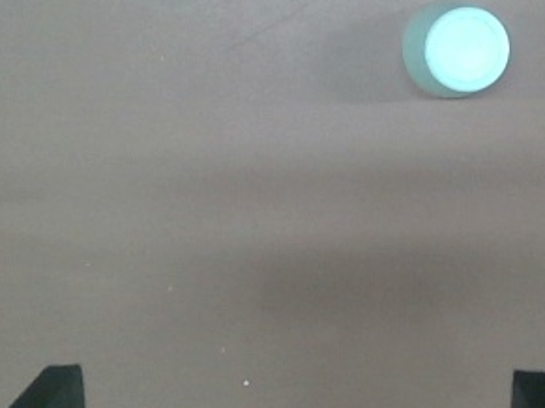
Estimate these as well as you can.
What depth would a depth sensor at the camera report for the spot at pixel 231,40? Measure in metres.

0.56 m.

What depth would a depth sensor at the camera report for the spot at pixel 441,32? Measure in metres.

0.46 m.

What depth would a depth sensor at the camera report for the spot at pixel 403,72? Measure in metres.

0.55 m.

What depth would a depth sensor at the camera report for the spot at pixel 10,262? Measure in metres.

0.61 m.

